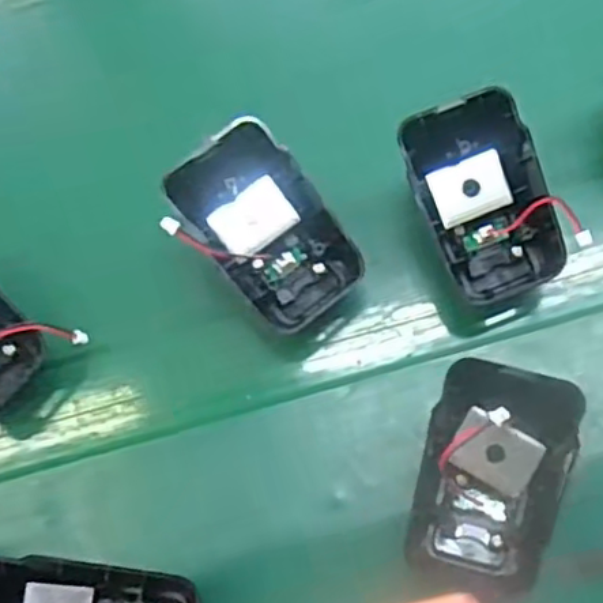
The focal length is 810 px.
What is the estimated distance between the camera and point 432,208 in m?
0.29

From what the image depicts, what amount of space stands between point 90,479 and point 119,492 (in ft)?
0.04

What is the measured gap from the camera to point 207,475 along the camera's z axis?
0.29 metres

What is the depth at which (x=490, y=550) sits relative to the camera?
256mm

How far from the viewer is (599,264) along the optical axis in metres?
0.30

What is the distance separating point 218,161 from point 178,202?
0.02 metres

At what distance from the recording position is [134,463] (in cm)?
28.8

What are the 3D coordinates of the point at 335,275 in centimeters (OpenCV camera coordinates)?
(1.3, -0.9, 30.4)

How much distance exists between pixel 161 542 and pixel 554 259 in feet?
0.56

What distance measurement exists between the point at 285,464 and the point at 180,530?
0.139ft

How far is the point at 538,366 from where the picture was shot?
281 mm

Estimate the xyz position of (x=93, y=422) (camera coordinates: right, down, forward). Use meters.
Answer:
(-0.076, 0.045, 0.303)

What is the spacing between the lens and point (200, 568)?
0.896 ft

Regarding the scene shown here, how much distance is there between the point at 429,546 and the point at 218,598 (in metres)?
0.07

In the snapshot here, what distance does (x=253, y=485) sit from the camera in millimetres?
285

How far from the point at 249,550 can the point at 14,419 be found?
108 mm

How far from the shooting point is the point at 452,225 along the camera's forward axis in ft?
0.98

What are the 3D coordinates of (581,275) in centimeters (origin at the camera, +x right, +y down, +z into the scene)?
(10.7, -1.0, 30.4)
